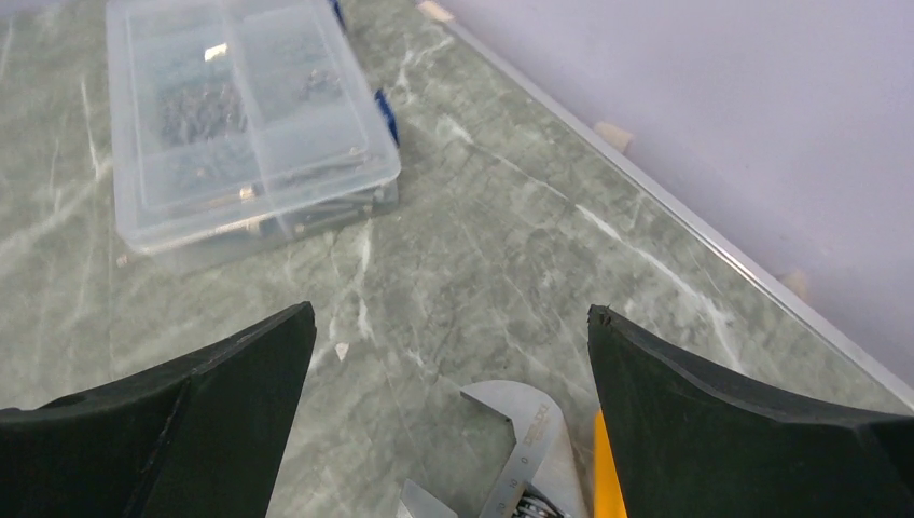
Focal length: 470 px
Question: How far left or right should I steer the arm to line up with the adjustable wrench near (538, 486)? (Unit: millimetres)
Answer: Right by 35 millimetres

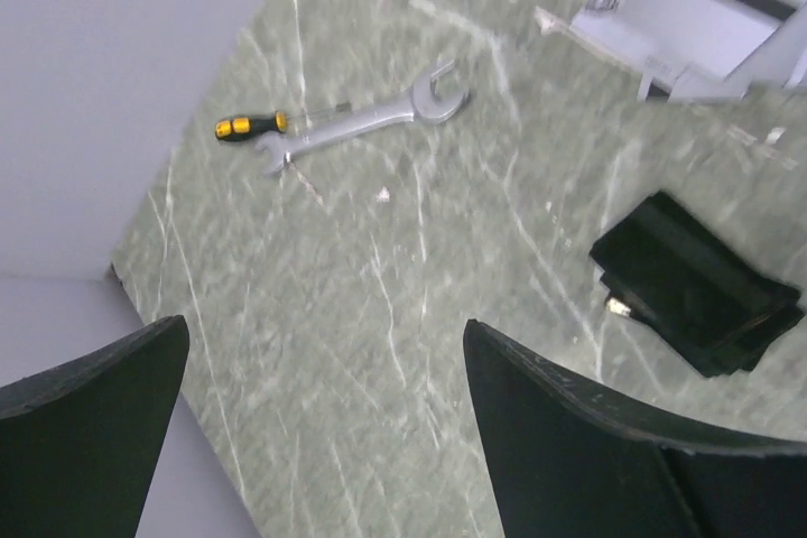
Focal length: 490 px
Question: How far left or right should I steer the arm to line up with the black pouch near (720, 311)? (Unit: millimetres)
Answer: Right by 225 millimetres

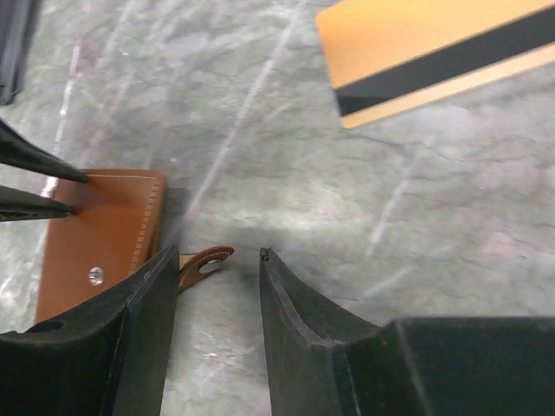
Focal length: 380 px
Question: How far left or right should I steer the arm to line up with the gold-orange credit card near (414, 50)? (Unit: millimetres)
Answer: Right by 73 millimetres

